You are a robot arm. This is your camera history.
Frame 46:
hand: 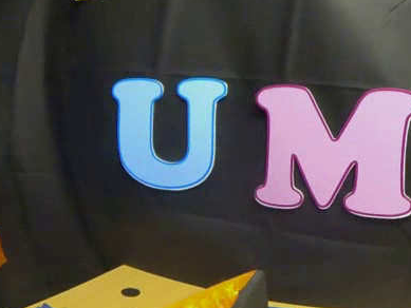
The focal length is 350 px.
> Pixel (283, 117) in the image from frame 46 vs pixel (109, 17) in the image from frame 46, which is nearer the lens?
Pixel (283, 117) in the image from frame 46
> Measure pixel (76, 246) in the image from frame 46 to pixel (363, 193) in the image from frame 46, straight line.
~89.4 cm
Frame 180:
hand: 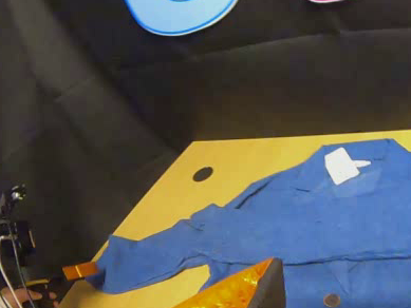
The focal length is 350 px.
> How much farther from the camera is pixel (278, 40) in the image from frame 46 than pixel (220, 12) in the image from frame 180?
10.2 cm
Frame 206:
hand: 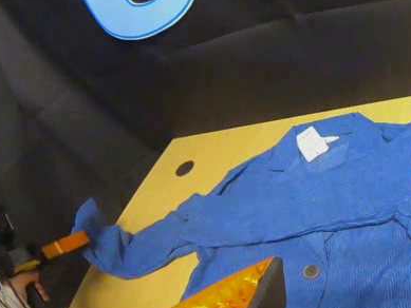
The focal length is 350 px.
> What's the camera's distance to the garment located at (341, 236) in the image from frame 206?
~42.9 cm
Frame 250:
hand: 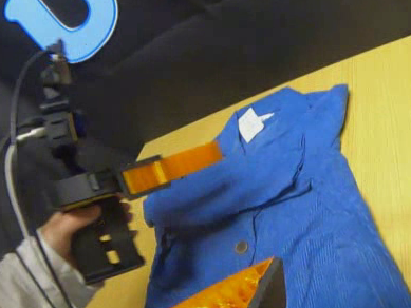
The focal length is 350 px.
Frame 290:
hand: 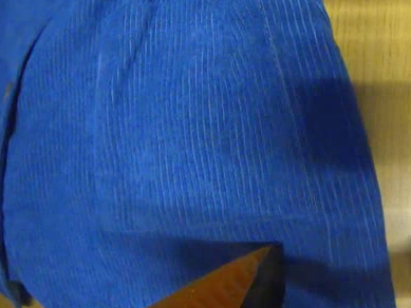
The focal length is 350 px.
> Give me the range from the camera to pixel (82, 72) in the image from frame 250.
~85.3 cm
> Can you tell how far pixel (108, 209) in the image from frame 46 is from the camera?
~101.3 cm
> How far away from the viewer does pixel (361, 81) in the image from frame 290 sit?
~13.7 cm
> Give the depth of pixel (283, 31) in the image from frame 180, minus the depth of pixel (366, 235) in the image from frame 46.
-9.1 cm
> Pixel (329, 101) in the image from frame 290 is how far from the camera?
~13.4 cm
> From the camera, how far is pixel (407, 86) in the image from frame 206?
~56.9 cm
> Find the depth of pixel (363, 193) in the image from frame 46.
~64.9 cm
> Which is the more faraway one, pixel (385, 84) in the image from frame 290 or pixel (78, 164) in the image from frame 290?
Pixel (78, 164) in the image from frame 290
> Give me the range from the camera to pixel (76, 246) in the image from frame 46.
~102.9 cm
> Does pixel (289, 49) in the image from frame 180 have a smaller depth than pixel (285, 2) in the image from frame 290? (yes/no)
No
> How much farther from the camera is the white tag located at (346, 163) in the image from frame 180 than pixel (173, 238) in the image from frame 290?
43.5 cm
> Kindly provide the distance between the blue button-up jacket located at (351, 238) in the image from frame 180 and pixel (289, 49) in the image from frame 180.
~39.9 cm
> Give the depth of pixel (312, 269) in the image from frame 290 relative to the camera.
~13.0 cm
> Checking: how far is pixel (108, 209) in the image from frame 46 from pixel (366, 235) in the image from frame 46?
~74.0 cm
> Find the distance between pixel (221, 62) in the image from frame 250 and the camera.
~71.7 cm
